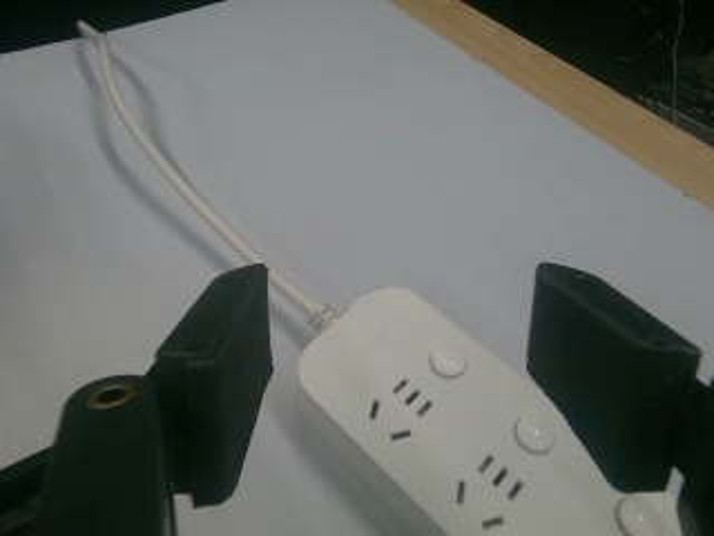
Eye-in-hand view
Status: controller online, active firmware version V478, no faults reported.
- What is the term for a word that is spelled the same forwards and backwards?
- A palindrome.
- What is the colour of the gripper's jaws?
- The gripper's jaws are black.
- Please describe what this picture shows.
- The picture shows a white power strip with an attached cord lying on a pale surface, with the two dark jaws of a gripper positioned on either side of it.
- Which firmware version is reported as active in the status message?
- The active firmware version is V478.
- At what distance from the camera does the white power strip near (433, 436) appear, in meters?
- roughly 0.180 m
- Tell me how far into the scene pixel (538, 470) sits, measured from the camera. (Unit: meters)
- roughly 0.175 m
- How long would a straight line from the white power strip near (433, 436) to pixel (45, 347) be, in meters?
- roughly 0.183 m
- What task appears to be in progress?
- The gripper appears to be positioned to grasp a power strip.
